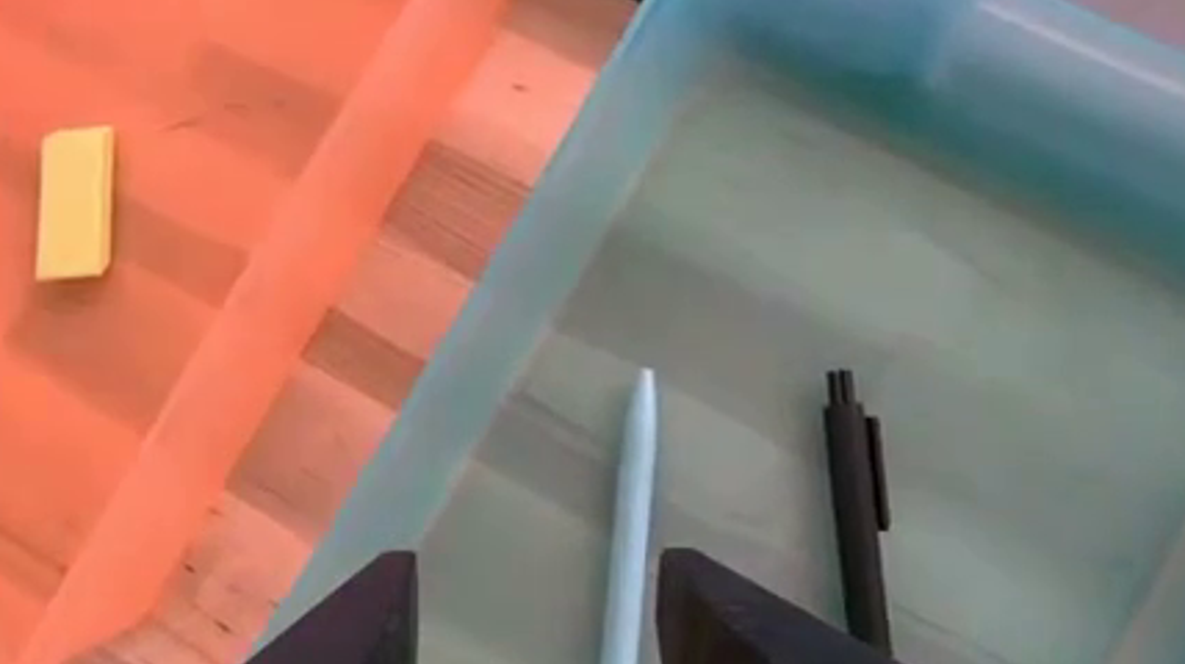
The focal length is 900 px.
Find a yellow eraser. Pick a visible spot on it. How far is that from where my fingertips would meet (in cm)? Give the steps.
Where the fingertips would meet: at (551, 587), depth ≈ 10.9 cm
Yellow eraser: at (78, 203), depth ≈ 26.9 cm
Ahead = object depth - fingertip depth = 26.9 - 10.9 = 16.0 cm
Right of the fingertips ≈ -12.7 cm
Down from the fingertips ≈ -8.8 cm
Total distance = √(ahead² + right² + down²) = √(16.0² + (-12.7)² + (-8.8)²) = 22.2 cm
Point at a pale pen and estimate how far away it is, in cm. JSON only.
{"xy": [621, 623], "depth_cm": 23.9}
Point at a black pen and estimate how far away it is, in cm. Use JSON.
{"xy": [851, 499], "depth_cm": 23.3}
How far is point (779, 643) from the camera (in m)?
0.079
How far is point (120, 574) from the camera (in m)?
0.218
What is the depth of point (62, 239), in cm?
26.7
